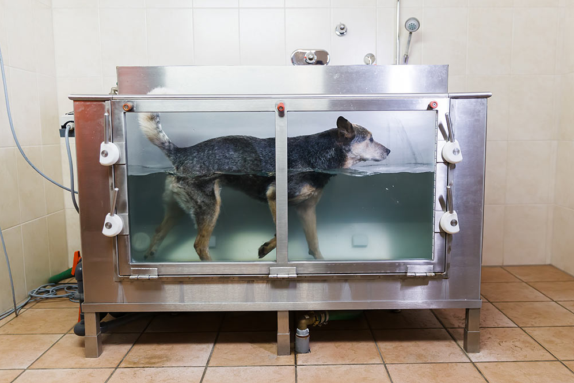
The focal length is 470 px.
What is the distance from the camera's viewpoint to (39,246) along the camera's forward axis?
2.23 meters

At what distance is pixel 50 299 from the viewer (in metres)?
2.14

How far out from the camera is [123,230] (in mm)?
1519

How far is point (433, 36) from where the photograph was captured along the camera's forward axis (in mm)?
2381

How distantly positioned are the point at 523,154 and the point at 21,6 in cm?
255

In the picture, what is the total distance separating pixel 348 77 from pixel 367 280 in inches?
27.0

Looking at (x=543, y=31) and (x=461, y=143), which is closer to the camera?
(x=461, y=143)

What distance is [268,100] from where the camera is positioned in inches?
58.7

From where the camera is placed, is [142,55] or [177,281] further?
[142,55]

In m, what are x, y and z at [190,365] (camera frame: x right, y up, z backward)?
(-0.32, -0.57, -1.53)

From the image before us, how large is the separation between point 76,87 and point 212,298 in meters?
1.46

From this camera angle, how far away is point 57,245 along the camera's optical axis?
2398 mm

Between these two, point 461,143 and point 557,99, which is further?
point 557,99

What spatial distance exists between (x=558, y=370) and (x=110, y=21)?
2394 millimetres

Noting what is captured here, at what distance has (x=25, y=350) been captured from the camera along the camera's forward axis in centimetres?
164

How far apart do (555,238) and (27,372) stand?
8.28ft

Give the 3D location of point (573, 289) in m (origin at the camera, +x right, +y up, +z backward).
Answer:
(1.34, -0.46, -2.20)

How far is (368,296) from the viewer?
1565 millimetres

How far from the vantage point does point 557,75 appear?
8.01ft

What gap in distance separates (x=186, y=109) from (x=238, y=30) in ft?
3.38

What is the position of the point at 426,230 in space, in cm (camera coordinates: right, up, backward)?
(46, -13, -155)
